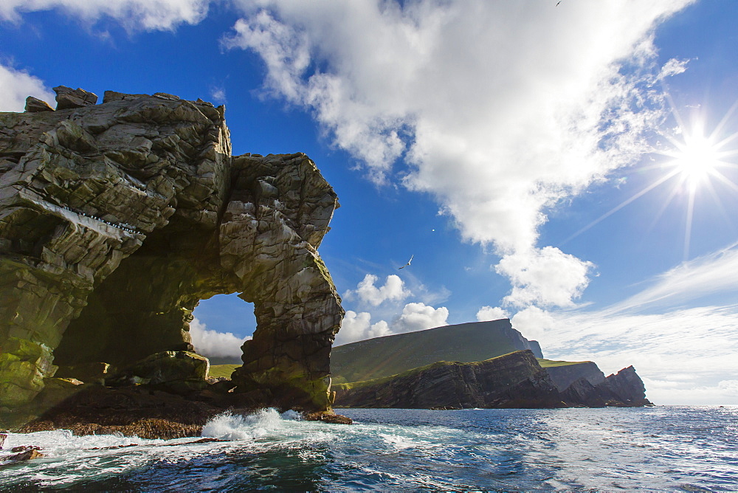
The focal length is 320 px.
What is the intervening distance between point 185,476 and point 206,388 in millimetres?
27839

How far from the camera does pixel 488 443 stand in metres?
24.7

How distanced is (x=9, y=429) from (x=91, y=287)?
1132 centimetres

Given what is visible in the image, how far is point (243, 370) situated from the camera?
134ft

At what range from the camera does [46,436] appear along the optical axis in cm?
1992

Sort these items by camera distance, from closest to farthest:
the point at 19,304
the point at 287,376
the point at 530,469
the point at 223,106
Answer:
the point at 530,469 → the point at 19,304 → the point at 287,376 → the point at 223,106

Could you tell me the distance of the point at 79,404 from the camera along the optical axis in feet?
85.3

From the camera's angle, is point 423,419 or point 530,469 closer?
point 530,469

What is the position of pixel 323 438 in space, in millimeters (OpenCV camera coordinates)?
(-3433, 14487, 24578)

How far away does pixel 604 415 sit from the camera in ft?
217

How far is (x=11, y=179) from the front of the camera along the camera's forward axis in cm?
2630

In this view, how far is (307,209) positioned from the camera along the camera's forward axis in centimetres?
5075

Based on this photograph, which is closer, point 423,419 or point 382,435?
point 382,435

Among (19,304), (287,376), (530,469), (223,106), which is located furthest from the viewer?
(223,106)

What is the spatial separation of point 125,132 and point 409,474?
138 ft

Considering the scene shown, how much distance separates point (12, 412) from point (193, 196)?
82.4 ft

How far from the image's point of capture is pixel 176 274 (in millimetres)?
48188

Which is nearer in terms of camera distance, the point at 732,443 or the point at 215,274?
the point at 732,443

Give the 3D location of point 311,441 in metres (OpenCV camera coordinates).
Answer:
(-4.04, 13.61, 22.66)

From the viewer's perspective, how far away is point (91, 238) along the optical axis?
28234 mm

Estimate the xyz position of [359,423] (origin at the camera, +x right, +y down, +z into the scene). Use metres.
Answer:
(-1.27, 22.58, 41.50)

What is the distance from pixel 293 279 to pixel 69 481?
3119 cm

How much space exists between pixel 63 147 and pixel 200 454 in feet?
97.9
